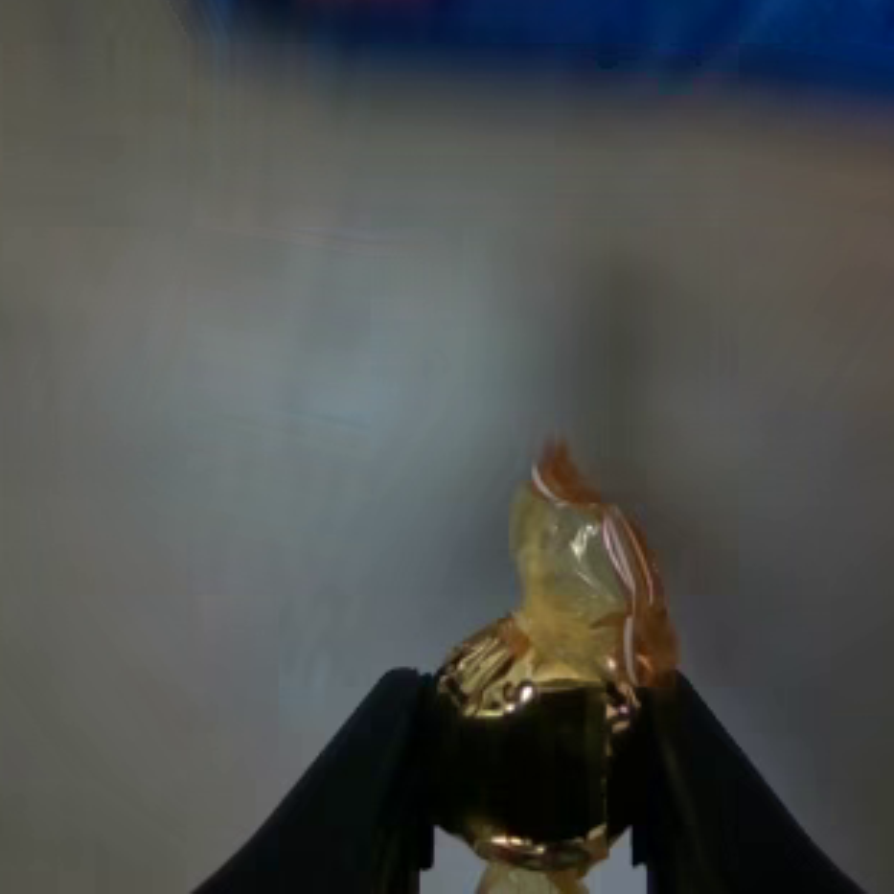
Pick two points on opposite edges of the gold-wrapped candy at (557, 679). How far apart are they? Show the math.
Actual size: about 1.7 cm
Edges: (456, 651), (639, 703)
Apparent size = sqrt((639 - 456)^2 + (703 - 651)^2) = 190 px
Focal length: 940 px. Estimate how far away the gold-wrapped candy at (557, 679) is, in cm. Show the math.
Distance from the camera = focal length * actual size / apparent size = 940 * 1.7 / 190 = 8.4 cm
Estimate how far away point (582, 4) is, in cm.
19.5
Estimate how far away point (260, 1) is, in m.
0.217
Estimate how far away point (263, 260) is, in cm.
22.2
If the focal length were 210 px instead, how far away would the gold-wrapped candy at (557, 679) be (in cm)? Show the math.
Distance from the camera = focal length * actual size / apparent size = 210 * 1.7 / 190 = 1.9 cm
